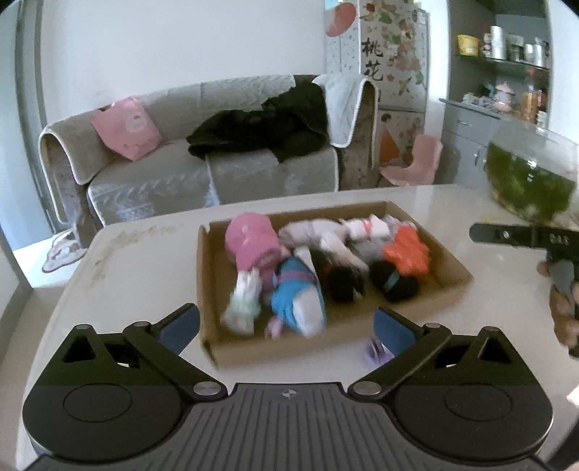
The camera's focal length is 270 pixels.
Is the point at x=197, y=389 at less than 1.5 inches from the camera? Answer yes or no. No
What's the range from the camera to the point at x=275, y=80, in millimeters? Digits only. 1431
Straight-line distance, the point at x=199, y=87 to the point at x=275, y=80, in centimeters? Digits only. 46.4
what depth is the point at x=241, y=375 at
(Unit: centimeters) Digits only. 25.0
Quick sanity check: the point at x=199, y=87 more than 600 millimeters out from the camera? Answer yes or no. Yes
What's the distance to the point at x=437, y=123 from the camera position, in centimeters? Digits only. 130.7
